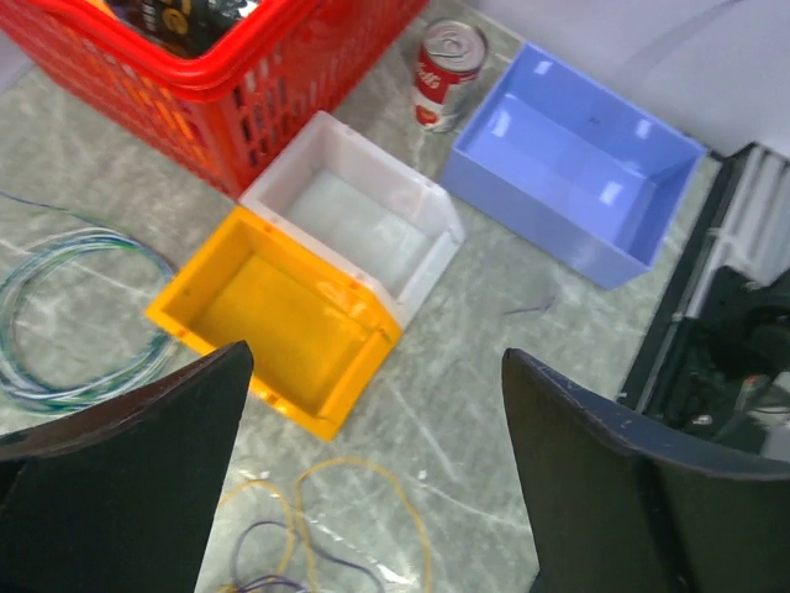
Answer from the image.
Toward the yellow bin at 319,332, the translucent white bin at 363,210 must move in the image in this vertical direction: down.
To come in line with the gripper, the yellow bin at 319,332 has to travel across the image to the right.
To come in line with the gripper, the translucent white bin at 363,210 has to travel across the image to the right.
